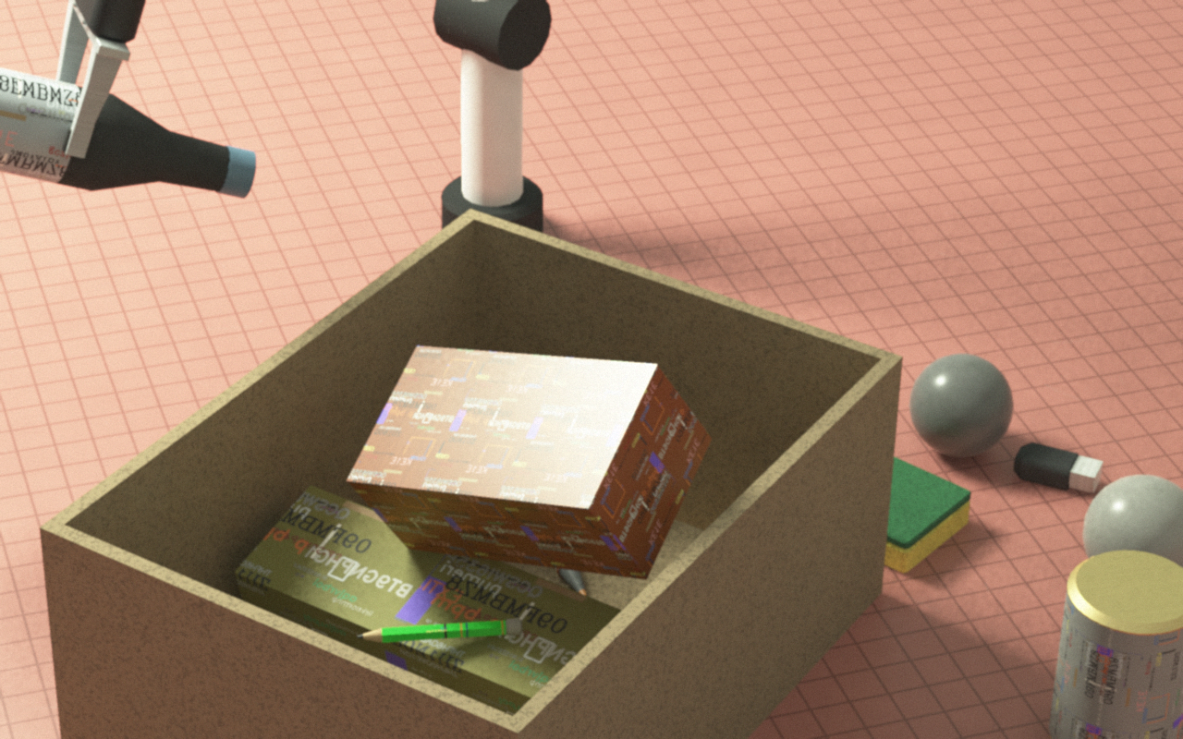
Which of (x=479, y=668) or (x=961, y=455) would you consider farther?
(x=961, y=455)

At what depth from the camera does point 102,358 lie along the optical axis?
6.629 feet

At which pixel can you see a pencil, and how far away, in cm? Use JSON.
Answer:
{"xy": [445, 631], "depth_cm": 163.5}

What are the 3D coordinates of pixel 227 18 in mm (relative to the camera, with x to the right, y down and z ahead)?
(-296, -286, 2448)

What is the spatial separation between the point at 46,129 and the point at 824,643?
546 mm

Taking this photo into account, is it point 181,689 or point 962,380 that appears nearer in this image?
point 181,689

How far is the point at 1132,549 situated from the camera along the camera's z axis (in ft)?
5.845

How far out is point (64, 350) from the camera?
2028 mm

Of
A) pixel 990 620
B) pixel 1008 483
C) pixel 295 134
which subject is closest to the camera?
pixel 990 620

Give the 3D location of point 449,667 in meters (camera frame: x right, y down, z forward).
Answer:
(-0.077, 0.162, 1.639)

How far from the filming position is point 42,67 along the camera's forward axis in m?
2.369

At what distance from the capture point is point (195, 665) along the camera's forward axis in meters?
1.556

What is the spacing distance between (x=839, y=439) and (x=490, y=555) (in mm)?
206

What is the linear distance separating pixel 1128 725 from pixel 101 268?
32.82 inches

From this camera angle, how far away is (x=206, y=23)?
2.439 metres

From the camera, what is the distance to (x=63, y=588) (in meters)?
1.588

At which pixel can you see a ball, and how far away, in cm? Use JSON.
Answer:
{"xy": [1137, 518], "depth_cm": 178.2}

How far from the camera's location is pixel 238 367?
201.5 centimetres

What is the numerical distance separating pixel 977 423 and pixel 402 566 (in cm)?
41.6
